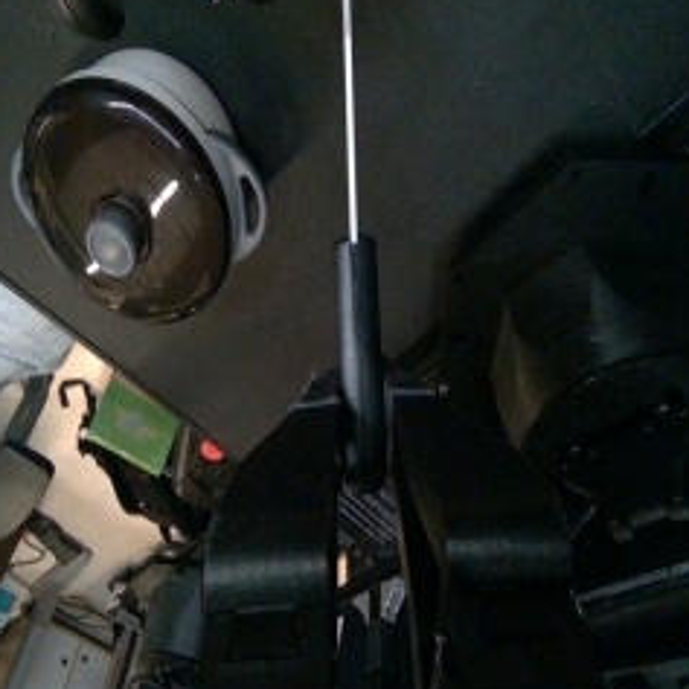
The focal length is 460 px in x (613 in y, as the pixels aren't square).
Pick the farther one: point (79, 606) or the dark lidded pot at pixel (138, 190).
point (79, 606)
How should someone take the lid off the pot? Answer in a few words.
Lift it by the round knob on top.
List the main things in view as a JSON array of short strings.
["pot with a dark see-through lid", "thin metal tool with a black handle", "black gripper", "dark table", "green flat object"]
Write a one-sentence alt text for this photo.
A black gripper holds a thin metal tool by its black handle above a dark table with a lidded pot on it.
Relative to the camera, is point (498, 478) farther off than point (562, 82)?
No
